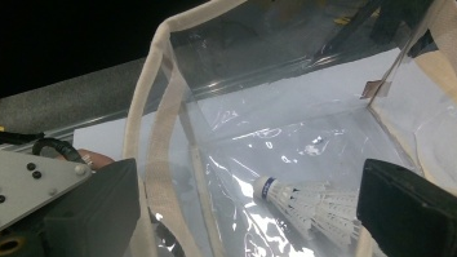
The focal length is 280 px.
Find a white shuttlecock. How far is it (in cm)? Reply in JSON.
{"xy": [319, 208], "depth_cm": 30.2}
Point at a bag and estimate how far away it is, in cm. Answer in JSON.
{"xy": [296, 87], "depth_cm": 40.2}
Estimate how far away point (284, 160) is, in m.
0.34
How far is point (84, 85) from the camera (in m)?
1.46
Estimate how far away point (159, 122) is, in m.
0.20
